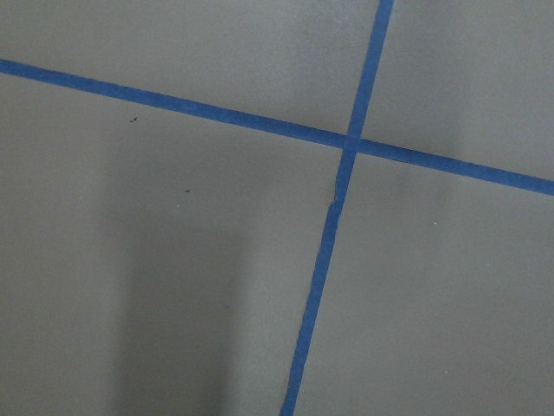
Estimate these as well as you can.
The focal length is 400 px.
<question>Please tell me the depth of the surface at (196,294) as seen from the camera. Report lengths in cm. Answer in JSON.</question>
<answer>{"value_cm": 30.4}</answer>
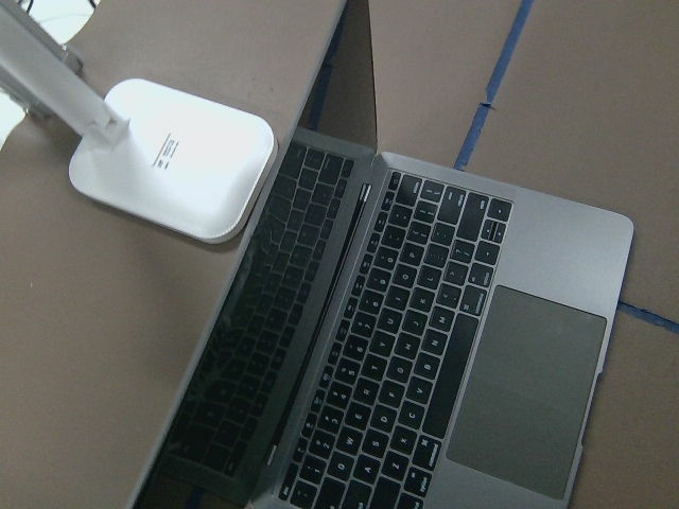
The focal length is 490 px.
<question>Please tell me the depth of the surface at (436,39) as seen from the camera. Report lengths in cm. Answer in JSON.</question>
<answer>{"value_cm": 45.0}</answer>
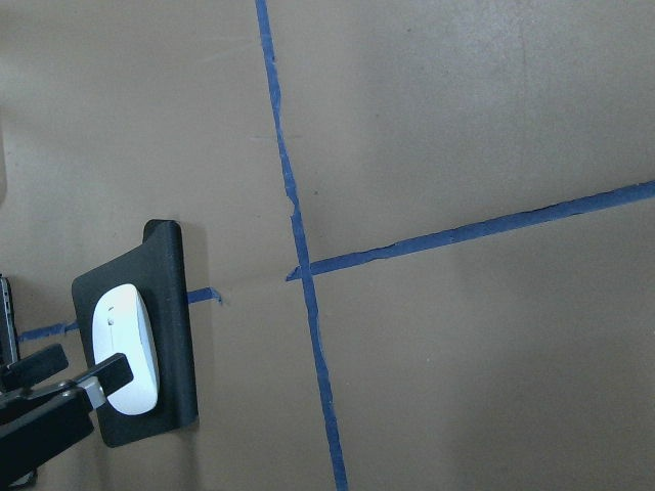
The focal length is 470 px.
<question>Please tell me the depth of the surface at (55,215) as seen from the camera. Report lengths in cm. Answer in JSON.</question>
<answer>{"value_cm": 48.6}</answer>
